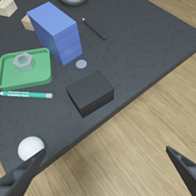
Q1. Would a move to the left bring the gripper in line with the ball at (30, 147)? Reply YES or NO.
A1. YES

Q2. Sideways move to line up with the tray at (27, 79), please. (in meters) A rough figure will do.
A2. It's 0.17 meters to the left.

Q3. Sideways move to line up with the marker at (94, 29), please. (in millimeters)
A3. 25 millimeters to the left or so.

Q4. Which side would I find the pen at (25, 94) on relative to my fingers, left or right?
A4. That's left.

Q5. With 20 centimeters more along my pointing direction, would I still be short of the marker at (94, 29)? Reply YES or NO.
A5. YES

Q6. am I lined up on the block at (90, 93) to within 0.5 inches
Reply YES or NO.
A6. NO

